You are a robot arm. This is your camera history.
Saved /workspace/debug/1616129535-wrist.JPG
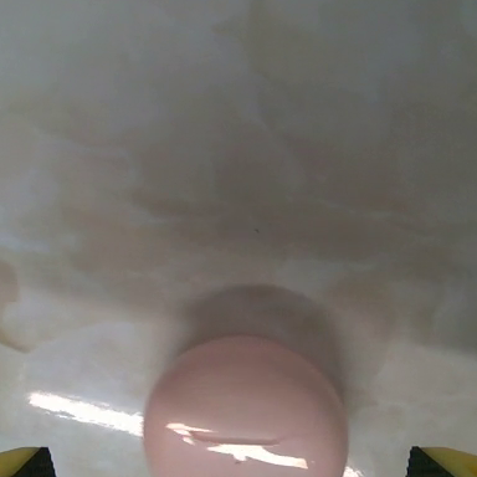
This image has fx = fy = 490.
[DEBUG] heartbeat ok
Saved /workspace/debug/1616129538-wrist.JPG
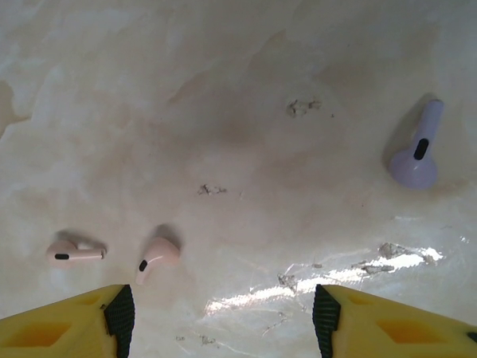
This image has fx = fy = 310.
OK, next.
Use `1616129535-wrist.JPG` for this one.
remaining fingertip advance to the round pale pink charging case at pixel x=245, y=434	17 millimetres
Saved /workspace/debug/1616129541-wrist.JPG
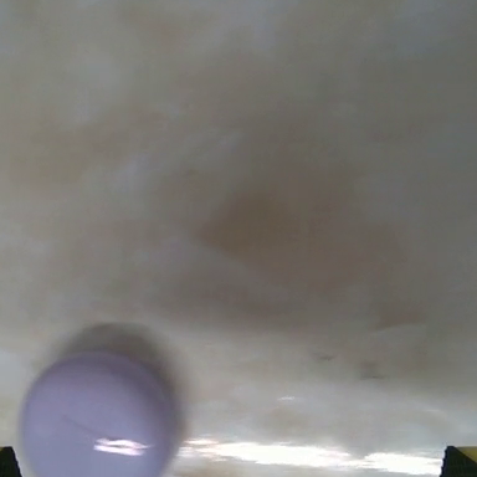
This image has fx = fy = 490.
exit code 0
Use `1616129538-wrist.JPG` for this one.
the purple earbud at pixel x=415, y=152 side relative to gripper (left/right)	right
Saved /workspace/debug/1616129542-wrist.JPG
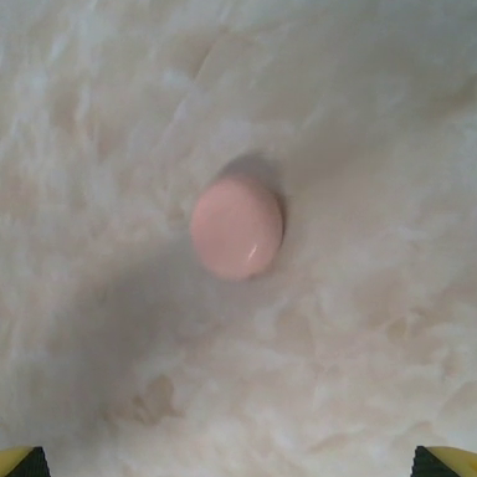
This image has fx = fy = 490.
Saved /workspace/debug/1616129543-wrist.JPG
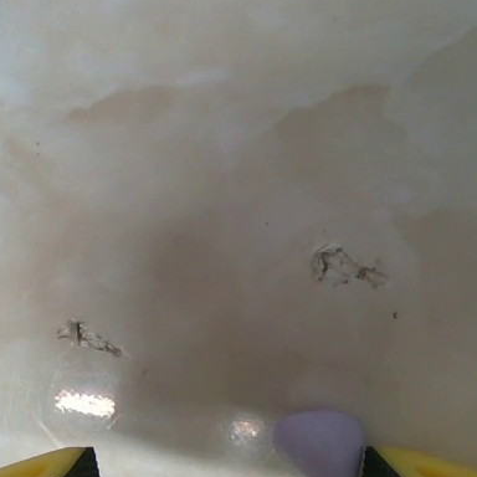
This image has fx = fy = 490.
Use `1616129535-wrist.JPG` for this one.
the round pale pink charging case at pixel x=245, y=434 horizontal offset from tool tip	3 millimetres to the right
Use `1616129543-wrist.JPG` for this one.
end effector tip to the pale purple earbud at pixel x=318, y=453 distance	18 millimetres
